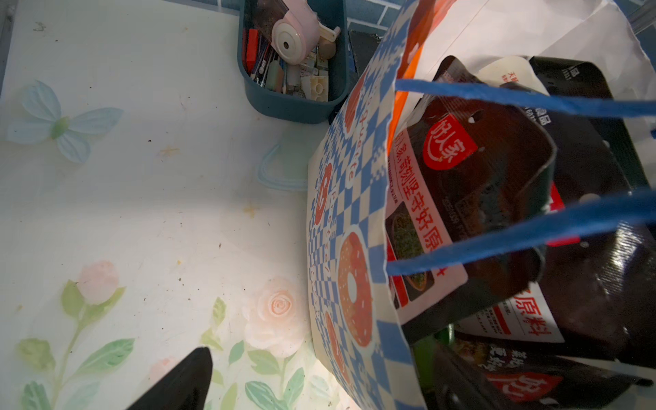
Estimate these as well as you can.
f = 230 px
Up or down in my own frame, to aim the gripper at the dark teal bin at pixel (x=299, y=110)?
Up
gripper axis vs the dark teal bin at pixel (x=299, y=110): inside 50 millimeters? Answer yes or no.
No
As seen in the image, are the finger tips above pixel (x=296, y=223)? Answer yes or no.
No
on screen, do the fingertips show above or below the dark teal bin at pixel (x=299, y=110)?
Below
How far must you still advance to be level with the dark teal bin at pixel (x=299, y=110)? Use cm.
Roughly 32.7 centimeters
